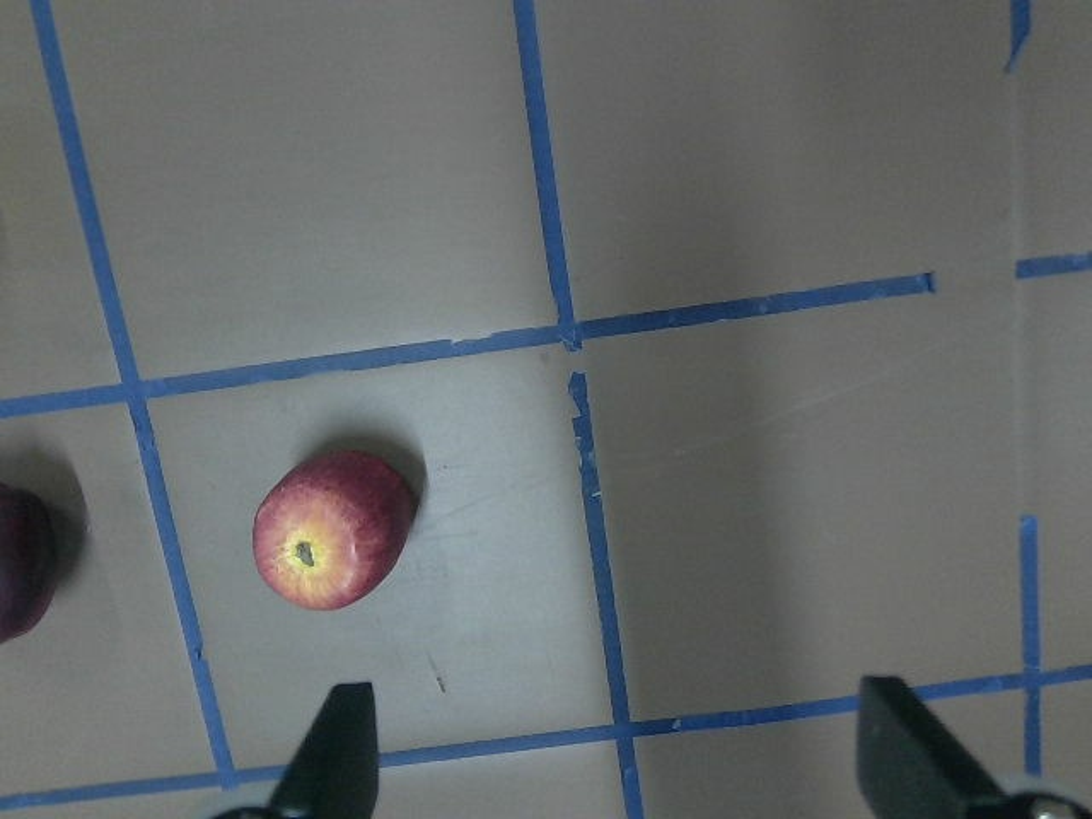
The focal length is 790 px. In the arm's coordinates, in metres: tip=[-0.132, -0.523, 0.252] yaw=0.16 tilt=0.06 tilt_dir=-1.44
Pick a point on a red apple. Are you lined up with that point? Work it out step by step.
Red apple: at (331, 524)
Going straight down, the gripper lands at: (577, 429)
Gap right in the image ≈ -0.118 m
Gap up in the image ≈ -0.031 m
Image right, in the arm's axes = (cos(yaw), sin(yaw)) = (cos(0.16), sin(0.16)) = (0.987, 0.159)
Image up, in the arm's axes = (-sin(yaw), cos(yaw)) = (-0.159, 0.987)
Move = gap right * image right + gap up * image up = -0.118 * (0.987, 0.159) + (-0.031) * (-0.159, 0.987) = (-0.112, -0.049) m
Goal = tip + move = (-0.132, -0.523) + (-0.112, -0.049) = (-0.244, -0.572) m
Length of the move = sqrt((-0.112)^2 + (-0.049)^2) = 0.122 m
Lined up (within 0.02 m)? 0.122 >= 0.02, so no
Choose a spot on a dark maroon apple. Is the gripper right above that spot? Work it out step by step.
Dark maroon apple: at (28, 550)
Going straight down, the gripper lands at: (577, 429)
Gap right in the image ≈ -0.284 m
Gap up in the image ≈ -0.048 m
Image right, in the arm's axes = (cos(yaw), sin(yaw)) = (cos(0.16), sin(0.16)) = (0.987, 0.159)
Image up, in the arm's axes = (-sin(yaw), cos(yaw)) = (-0.159, 0.987)
Move = gap right * image right + gap up * image up = -0.284 * (0.987, 0.159) + (-0.048) * (-0.159, 0.987) = (-0.273, -0.093) m
Goal = tip + move = (-0.132, -0.523) + (-0.273, -0.093) = (-0.405, -0.616) m
Length of the move = sqrt((-0.273)^2 + (-0.093)^2) = 0.288 m
Lined up (within 0.02 m)? 0.288 >= 0.02, so no
